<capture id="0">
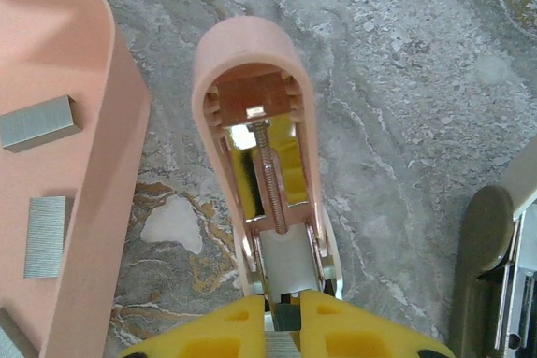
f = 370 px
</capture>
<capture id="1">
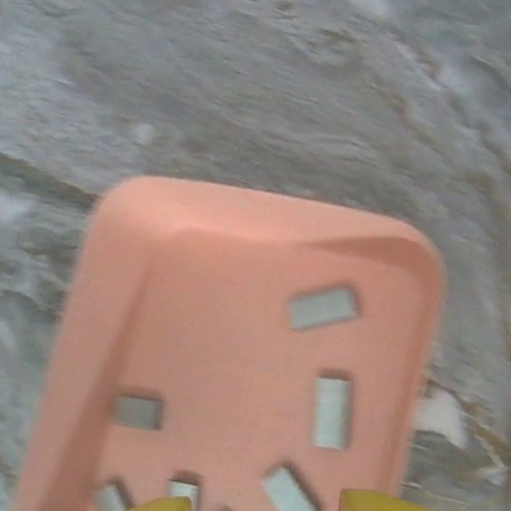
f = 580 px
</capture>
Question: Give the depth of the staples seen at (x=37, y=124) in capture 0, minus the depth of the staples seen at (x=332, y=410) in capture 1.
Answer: -9.4 centimetres

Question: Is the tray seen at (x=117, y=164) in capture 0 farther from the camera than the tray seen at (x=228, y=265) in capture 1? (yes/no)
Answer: no

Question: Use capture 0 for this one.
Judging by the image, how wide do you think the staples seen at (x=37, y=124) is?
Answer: 1.4 centimetres

